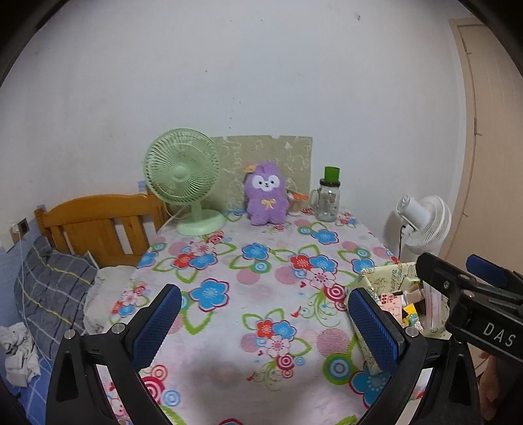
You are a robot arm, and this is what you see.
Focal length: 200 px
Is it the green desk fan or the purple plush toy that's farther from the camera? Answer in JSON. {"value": "purple plush toy"}
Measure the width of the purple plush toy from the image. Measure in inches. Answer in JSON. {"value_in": 5.2}
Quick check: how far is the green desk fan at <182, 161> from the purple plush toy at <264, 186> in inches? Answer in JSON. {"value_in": 11.1}
